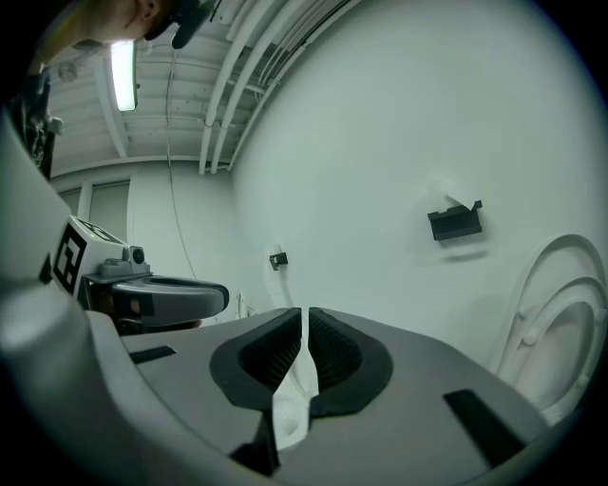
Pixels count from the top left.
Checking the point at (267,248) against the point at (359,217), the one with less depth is the point at (359,217).
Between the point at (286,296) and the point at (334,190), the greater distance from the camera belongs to the point at (286,296).
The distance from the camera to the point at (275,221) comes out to 1.23 m.
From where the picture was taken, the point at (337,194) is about 0.73 m away.
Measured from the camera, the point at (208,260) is 1.75 m away.
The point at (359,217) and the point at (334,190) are 0.20 m apart.
